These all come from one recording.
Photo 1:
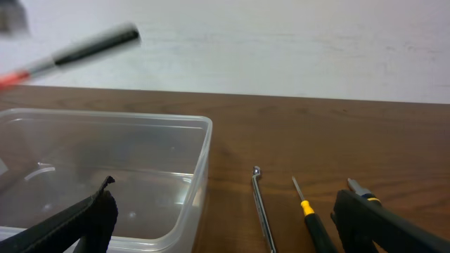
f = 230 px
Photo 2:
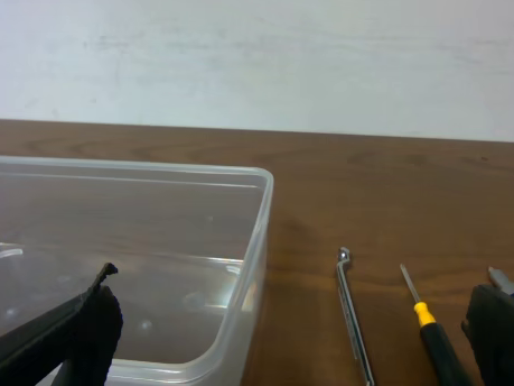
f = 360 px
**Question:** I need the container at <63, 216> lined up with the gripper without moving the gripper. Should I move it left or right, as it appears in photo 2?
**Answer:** right

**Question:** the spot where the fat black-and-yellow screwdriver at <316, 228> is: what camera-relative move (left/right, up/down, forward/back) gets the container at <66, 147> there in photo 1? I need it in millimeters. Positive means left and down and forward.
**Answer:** [-358, +81, -104]

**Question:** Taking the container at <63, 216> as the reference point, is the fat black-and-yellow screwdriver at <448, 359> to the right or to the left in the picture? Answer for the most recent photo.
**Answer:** right

